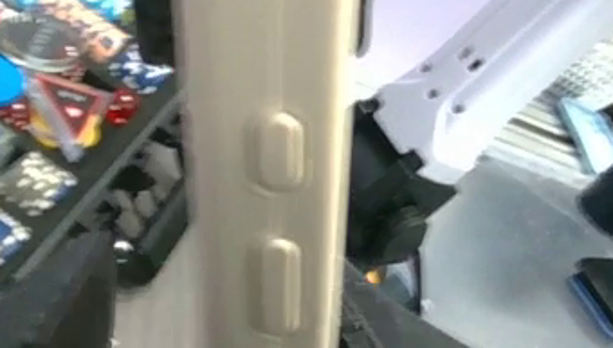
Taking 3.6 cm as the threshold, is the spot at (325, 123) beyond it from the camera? Yes.
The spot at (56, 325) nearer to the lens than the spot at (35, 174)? Yes.
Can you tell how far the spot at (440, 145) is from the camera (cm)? The spot at (440, 145) sits about 47.3 cm away.
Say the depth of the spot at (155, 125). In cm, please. Depth: 53.9 cm.
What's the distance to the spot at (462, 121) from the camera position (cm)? The spot at (462, 121) sits about 47.0 cm away.
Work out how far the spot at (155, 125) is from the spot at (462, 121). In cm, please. About 20.8 cm apart.
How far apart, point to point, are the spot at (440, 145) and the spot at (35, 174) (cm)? Best guess: 23.8 cm.
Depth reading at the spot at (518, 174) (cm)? Somewhere near 90.7 cm.
